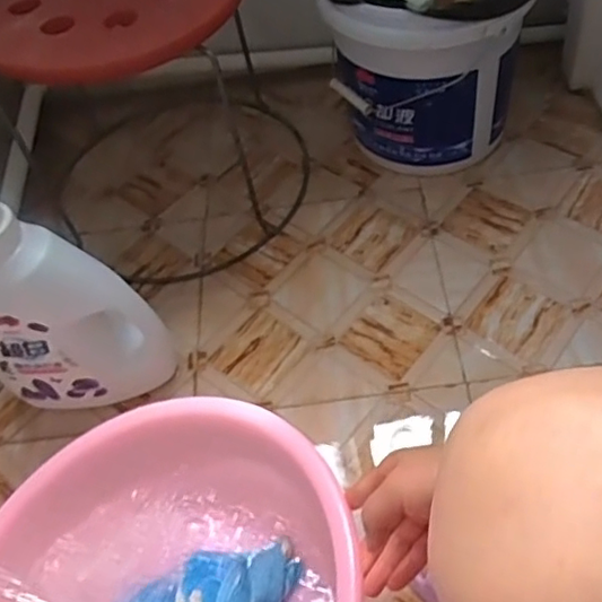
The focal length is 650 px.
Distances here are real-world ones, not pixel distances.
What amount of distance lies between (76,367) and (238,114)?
489 millimetres

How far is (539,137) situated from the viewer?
2.940 feet

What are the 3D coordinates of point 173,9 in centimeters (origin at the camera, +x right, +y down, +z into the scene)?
(-13.1, -30.1, 66.5)

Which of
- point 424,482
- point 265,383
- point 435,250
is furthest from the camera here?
point 435,250

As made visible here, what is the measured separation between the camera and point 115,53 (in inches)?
25.05

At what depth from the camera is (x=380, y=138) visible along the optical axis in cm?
84.7

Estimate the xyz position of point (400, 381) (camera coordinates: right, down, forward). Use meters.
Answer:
(0.110, 0.087, 0.723)

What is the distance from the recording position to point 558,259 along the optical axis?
0.77 meters

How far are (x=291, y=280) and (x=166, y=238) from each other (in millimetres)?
189

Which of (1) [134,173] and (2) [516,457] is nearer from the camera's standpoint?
(2) [516,457]

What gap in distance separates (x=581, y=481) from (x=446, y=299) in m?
0.60

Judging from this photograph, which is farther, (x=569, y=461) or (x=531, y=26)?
(x=531, y=26)

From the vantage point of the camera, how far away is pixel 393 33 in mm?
687

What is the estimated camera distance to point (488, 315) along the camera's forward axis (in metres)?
0.74

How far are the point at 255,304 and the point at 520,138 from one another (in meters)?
0.45

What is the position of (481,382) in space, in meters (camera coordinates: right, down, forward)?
(0.196, 0.087, 0.703)

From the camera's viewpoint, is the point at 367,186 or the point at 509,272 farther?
the point at 367,186

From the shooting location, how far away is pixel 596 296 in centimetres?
73.8

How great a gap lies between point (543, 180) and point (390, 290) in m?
0.27

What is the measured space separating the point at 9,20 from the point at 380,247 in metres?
0.48

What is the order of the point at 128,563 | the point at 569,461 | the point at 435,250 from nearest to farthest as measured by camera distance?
1. the point at 569,461
2. the point at 128,563
3. the point at 435,250

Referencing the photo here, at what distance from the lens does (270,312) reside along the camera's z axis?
0.80 m

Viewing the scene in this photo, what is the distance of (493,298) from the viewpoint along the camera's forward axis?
2.491ft
